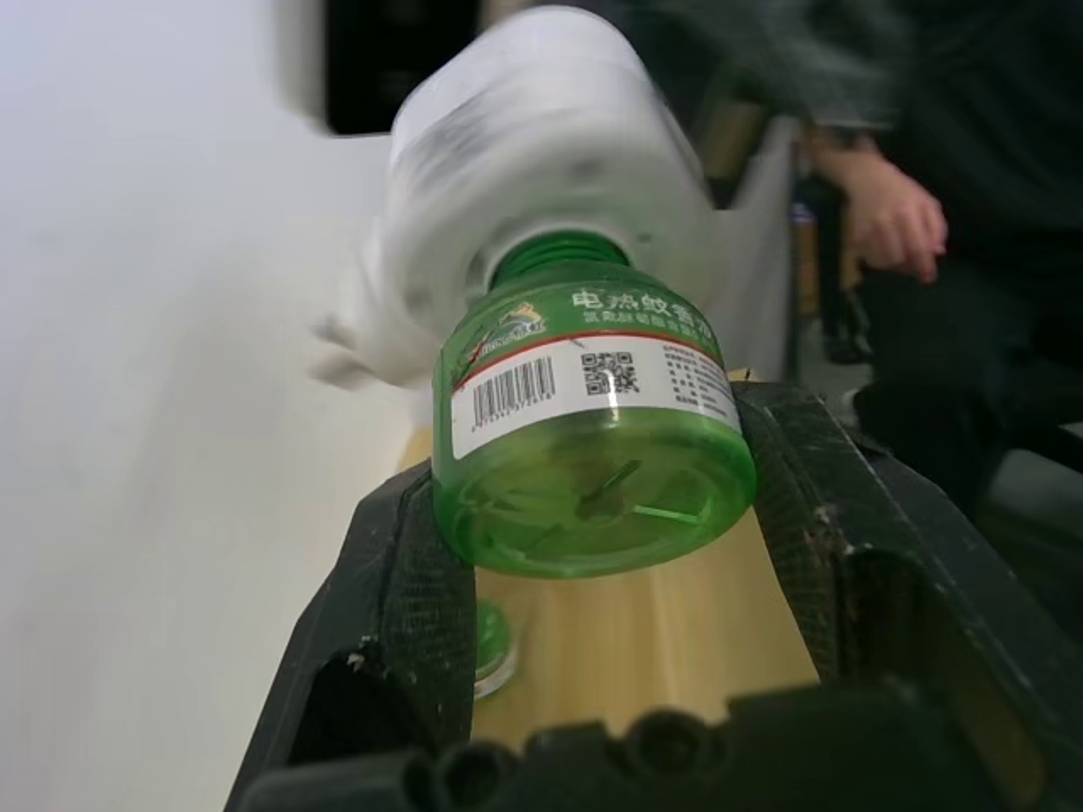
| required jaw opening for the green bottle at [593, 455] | 1.4in |
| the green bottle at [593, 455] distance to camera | 2.9in |
